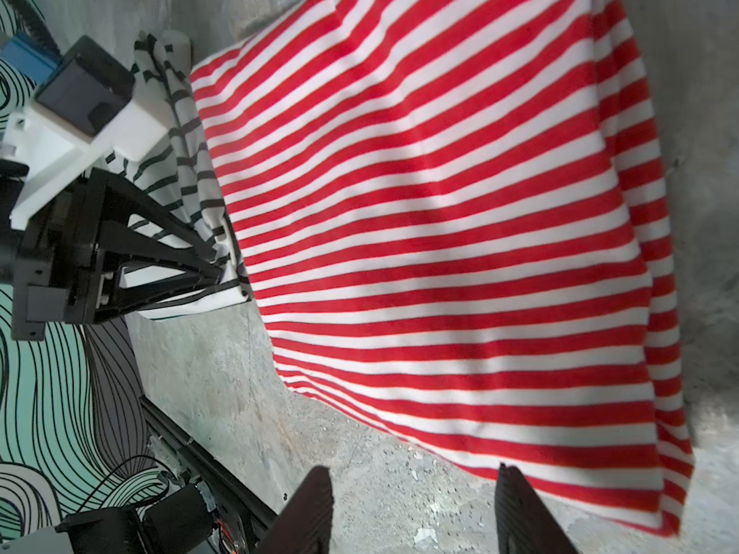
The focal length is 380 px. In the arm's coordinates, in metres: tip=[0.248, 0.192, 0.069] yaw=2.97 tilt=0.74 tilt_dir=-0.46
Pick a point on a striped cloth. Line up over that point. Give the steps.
Striped cloth: at (431, 134)
Spot straight below the gripper: (480, 416)
Error right in the picture ≈ -0.029 m
Error up in the picture ≈ 0.082 m
Picture right, in the arm's axes = (cos(yaw), sin(yaw)) = (cos(2.97), sin(2.97)) = (-0.985, 0.171)
Picture up, in the arm's axes = (-sin(yaw), cos(yaw)) = (-0.171, -0.985)
Move = error right × picture right + error up × picture up = -0.029 × (-0.985, 0.171) + 0.082 × (-0.171, -0.985) = (0.015, -0.086) m
Target = tip + move = (0.248, 0.192) + (0.015, -0.086) = (0.263, 0.106) m
Distance to move = √(0.015² + (-0.086)²) = 0.087 m
Lined up to begin with (within 0.02 m)? 0.087 ≥ 0.02, so no
